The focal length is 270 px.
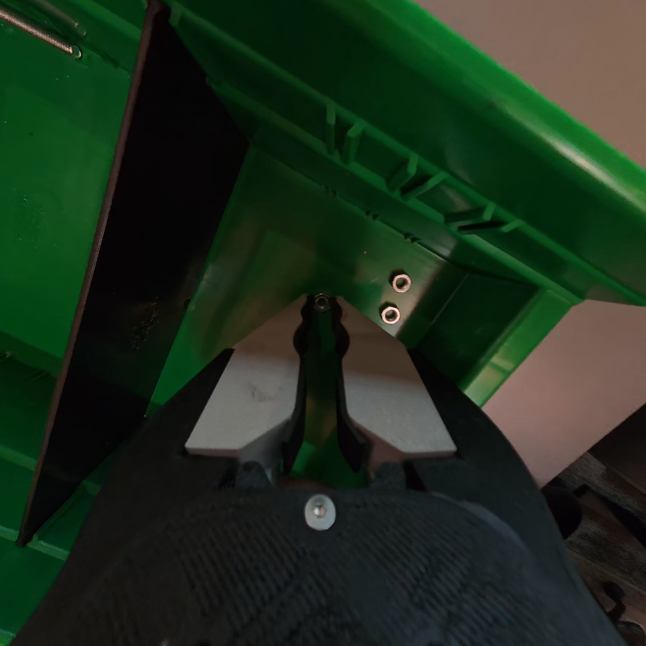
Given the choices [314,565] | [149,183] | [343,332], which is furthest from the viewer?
[343,332]

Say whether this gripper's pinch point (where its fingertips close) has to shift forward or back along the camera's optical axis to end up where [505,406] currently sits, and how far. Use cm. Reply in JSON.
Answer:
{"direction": "forward", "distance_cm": 2.2}

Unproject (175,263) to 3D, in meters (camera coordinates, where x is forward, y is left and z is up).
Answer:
(0.120, 0.065, 0.026)

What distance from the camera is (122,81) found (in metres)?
0.13

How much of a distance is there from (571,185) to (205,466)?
0.09 m

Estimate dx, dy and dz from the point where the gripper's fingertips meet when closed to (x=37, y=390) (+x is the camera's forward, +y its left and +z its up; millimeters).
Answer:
(13, 174, -56)

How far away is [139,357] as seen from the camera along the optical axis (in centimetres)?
12.8

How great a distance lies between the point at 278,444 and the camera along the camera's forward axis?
0.07 metres

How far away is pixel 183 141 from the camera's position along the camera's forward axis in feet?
0.29

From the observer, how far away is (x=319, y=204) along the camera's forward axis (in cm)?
14.0

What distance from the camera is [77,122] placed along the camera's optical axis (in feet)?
0.44

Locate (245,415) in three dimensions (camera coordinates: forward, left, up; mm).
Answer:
(72, 21, -25)

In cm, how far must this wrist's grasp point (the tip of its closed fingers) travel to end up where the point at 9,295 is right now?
19.0

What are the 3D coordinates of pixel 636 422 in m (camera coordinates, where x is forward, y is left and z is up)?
(0.245, -0.283, -0.090)

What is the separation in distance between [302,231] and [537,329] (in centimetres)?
11.4

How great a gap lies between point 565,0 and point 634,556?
2.10m

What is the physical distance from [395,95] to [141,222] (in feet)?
0.27

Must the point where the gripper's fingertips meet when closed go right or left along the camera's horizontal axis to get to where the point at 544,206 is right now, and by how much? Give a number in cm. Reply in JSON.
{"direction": "right", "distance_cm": 4.8}

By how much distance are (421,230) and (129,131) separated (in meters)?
0.10

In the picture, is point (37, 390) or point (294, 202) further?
point (37, 390)

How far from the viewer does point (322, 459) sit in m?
0.19

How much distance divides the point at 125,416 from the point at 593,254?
0.20 m

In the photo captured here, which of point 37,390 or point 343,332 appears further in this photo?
point 37,390

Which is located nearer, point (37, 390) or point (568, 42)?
point (568, 42)

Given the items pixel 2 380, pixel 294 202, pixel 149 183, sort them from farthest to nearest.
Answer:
1. pixel 2 380
2. pixel 294 202
3. pixel 149 183

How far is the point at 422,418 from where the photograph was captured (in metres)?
0.07

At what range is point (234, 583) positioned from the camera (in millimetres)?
42
